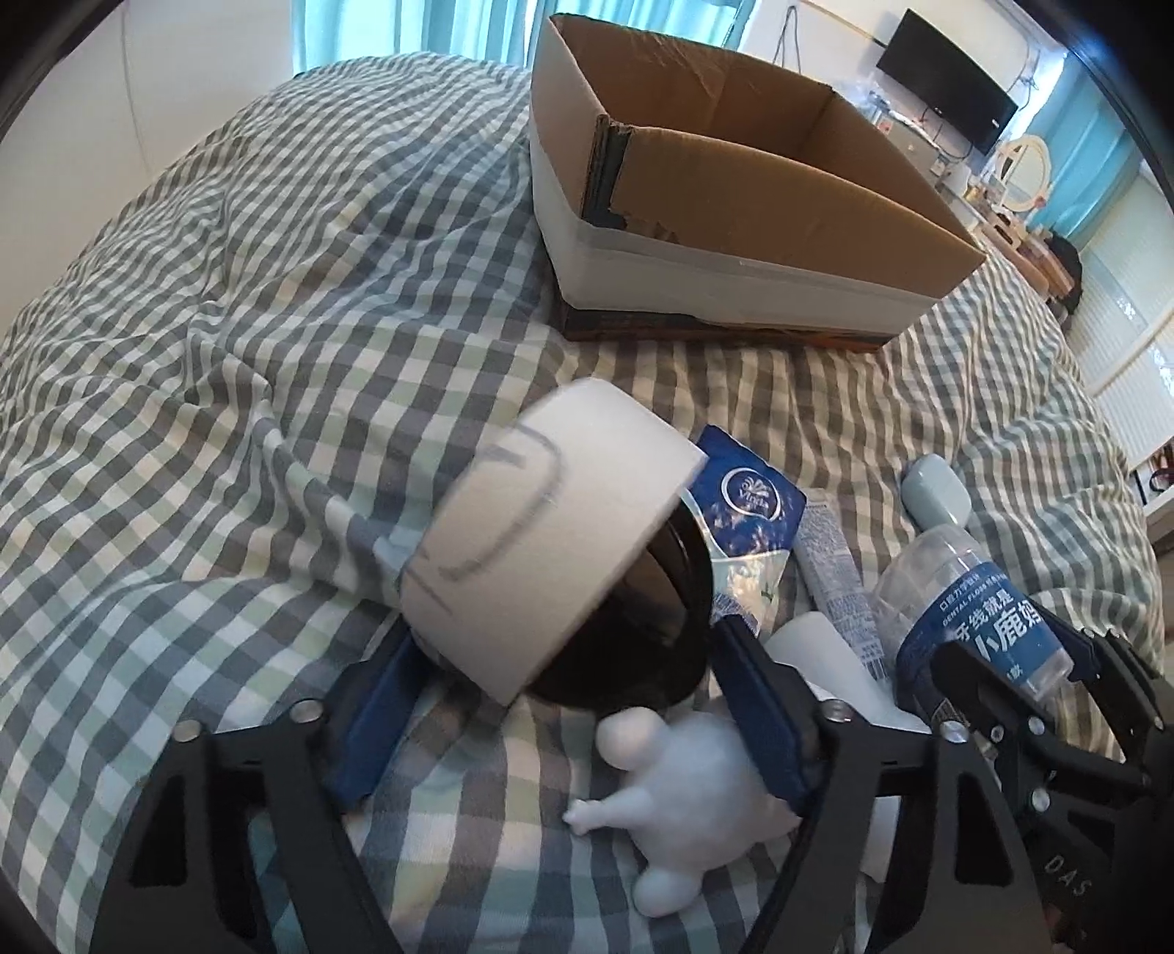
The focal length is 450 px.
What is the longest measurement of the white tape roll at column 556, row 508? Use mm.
62mm
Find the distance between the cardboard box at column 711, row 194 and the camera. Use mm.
114mm
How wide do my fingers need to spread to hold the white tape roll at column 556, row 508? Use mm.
31mm
